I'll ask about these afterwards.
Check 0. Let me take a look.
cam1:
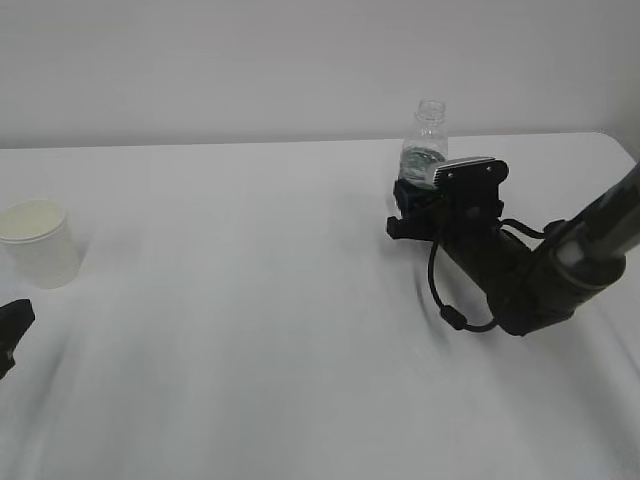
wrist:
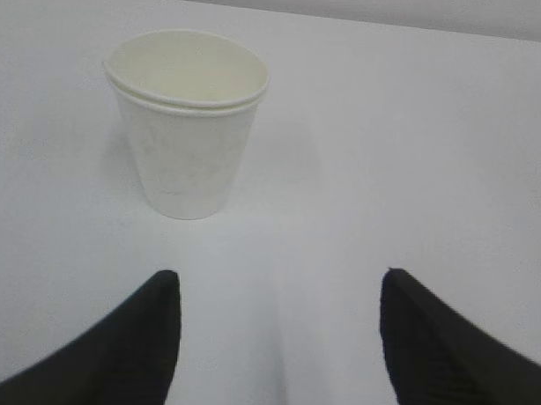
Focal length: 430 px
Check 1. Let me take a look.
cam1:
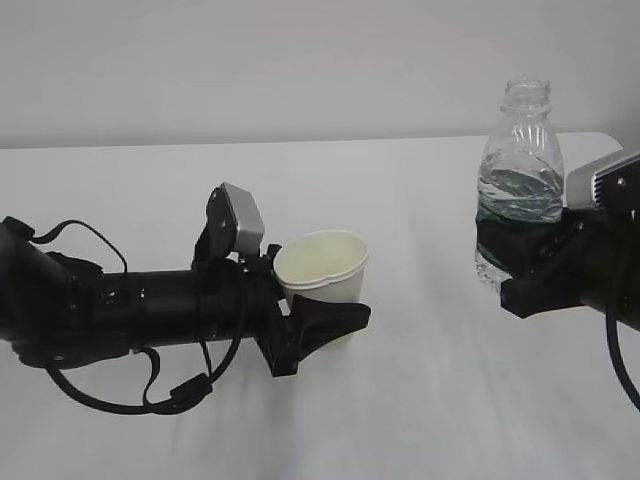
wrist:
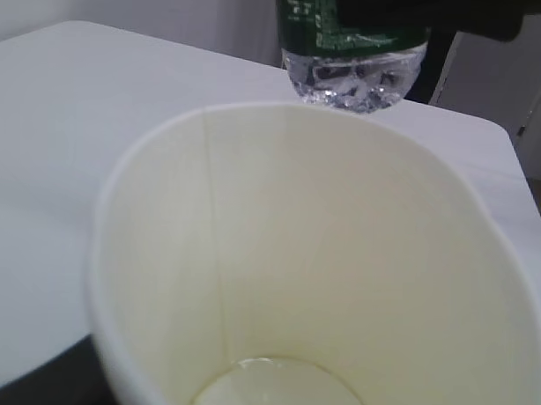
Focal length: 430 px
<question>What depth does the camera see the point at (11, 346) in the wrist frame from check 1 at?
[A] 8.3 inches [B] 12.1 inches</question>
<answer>A</answer>
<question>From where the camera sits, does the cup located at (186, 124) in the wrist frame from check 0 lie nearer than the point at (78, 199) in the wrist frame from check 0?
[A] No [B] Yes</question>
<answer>B</answer>
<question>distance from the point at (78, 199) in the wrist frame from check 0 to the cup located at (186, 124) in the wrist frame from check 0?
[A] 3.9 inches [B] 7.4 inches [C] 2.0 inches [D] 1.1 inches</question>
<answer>A</answer>
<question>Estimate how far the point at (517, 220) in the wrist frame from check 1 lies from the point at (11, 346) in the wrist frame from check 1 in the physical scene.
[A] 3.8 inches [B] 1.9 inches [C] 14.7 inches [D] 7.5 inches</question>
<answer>C</answer>
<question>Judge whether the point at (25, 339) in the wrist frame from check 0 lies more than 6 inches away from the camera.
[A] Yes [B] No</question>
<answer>A</answer>
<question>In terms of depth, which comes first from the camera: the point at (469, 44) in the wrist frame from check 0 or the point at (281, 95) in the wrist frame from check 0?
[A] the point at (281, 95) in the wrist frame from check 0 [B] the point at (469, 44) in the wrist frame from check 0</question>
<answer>A</answer>
